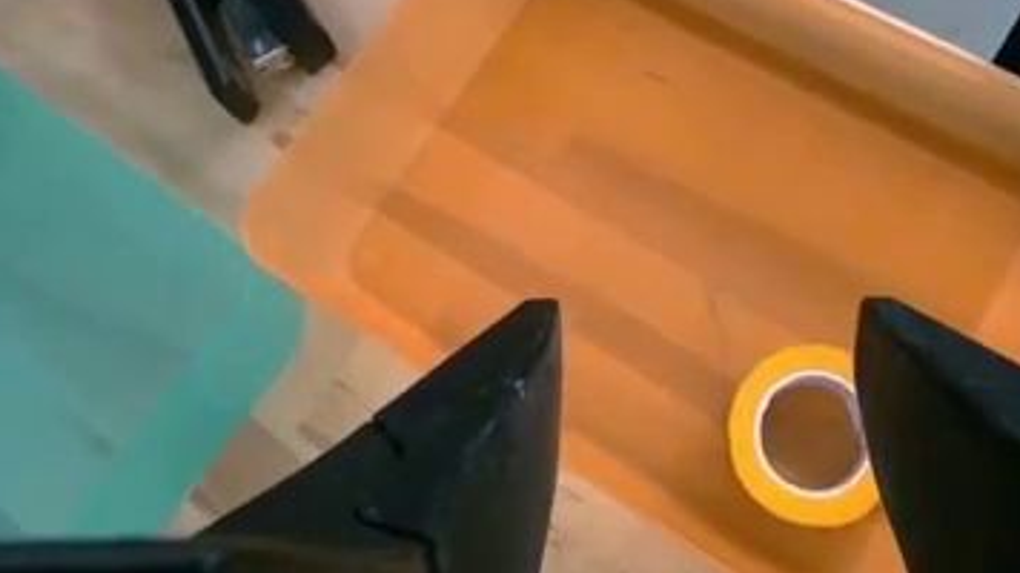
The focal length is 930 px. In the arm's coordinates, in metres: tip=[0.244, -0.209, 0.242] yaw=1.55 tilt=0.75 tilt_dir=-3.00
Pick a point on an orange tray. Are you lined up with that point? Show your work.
Orange tray: pixel (958, 150)
Where the gripper would land if it went straight down: (761, 474)
Error right in the picture ≈ 0.082 m
Error up in the picture ≈ 0.124 m
Picture right, in the arm's axes = (cos(yaw), sin(yaw)) = (cos(1.55), sin(1.55)) = (0.021, 1.000)
Picture up, in the arm's axes = (-sin(yaw), cos(yaw)) = (-1.000, 0.021)
Move = error right · picture right + error up · picture up = 0.082 · (0.021, 1.000) + 0.124 · (-1.000, 0.021) = (-0.122, 0.085) m
New position = tip + move = (0.244, -0.209) + (-0.122, 0.085) = (0.122, -0.124) m
Length of the move = √((-0.122)² + 0.085²) = 0.149 m
Lined up (within 0.02 m)? 0.149 ≥ 0.02, so no
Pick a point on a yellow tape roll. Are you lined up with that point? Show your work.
Yellow tape roll: pixel (806, 434)
Where the gripper would land if it went straight down: (761, 474)
Error right in the picture ≈ 0.017 m
Error up in the picture ≈ 0.015 m
Picture right, in the arm's axes = (cos(yaw), sin(yaw)) = (cos(1.55), sin(1.55)) = (0.021, 1.000)
Picture up, in the arm's axes = (-sin(yaw), cos(yaw)) = (-1.000, 0.021)
Move = error right · picture right + error up · picture up = 0.017 · (0.021, 1.000) + 0.015 · (-1.000, 0.021) = (-0.015, 0.017) m
New position = tip + move = (0.244, -0.209) + (-0.015, 0.017) = (0.229, -0.192) m
Length of the move = √((-0.015)² + 0.017²) = 0.023 m
Lined up (within 0.02 m)? 0.023 ≥ 0.02, so no
